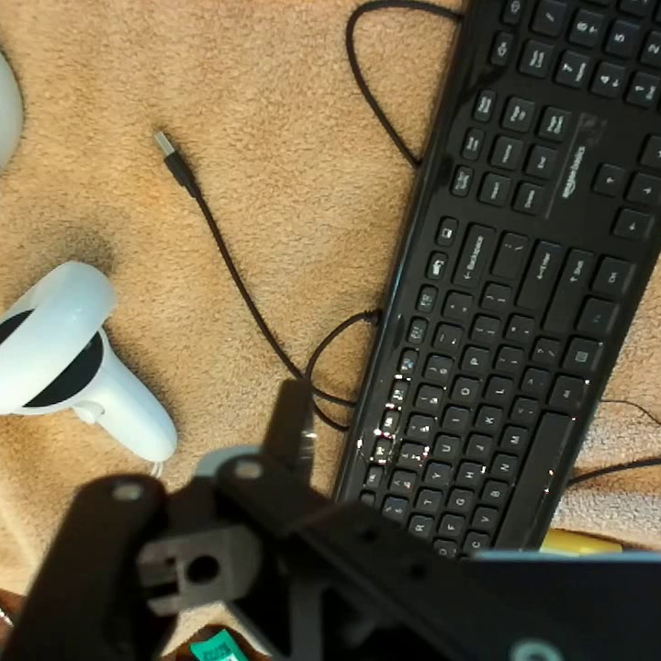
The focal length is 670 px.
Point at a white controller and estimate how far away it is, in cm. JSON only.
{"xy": [37, 357], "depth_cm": 32.3}
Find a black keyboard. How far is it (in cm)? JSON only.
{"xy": [525, 265], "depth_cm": 36.0}
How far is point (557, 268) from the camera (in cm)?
36.1
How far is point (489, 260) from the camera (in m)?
0.358
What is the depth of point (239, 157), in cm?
36.3
